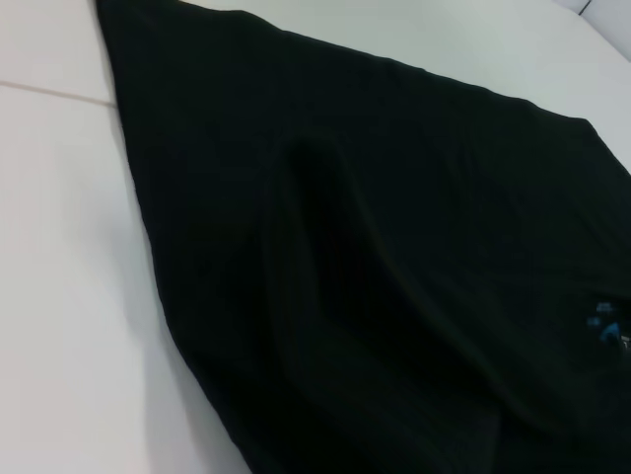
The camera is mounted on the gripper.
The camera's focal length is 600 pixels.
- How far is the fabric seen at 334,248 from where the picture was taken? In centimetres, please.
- About 30.3cm.
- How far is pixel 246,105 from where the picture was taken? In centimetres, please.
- About 37.1cm.
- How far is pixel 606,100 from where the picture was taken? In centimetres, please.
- About 80.1cm.
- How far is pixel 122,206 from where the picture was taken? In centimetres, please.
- About 27.4cm.
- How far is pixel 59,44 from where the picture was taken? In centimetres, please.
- About 33.4cm.
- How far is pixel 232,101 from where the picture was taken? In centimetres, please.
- About 36.6cm.
